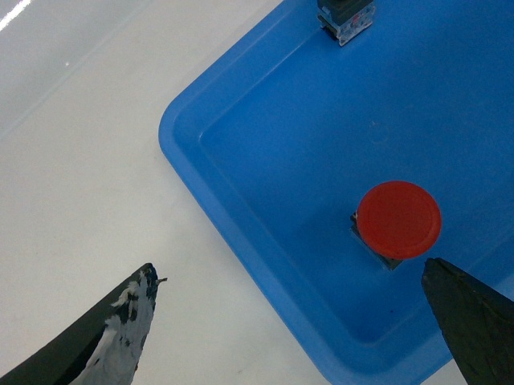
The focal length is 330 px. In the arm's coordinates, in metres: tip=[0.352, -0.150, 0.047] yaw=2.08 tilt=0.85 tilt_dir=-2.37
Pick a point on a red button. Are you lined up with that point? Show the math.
Red button: pixel (399, 219)
Spot straight below the gripper: (333, 282)
Gap right in the image ≈ 0.039 m
Gap up in the image ≈ 0.026 m
Image right, in the arm's axes = (cos(yaw), sin(yaw)) = (cos(2.08), sin(2.08)) = (-0.487, 0.873)
Image up, in the arm's axes = (-sin(yaw), cos(yaw)) = (-0.873, -0.487)
Move = gap right × image right + gap up × image up = 0.039 × (-0.487, 0.873) + 0.026 × (-0.873, -0.487) = (-0.042, 0.021) m
New position = tip + move = (0.352, -0.150) + (-0.042, 0.021) = (0.310, -0.129) m
Length of the move = √((-0.042)² + 0.021²) = 0.047 m
Lined up (within 0.02 m)? 0.047 ≥ 0.02, so no
